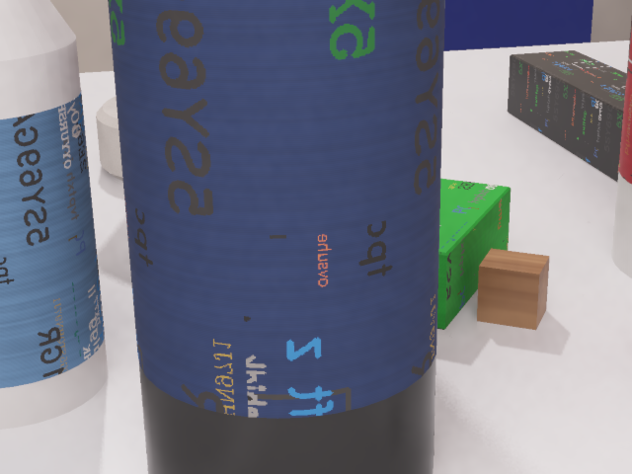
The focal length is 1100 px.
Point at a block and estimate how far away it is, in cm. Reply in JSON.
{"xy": [513, 288], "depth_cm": 42.0}
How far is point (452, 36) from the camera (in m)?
2.572
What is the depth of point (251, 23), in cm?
25.0
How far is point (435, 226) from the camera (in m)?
0.299
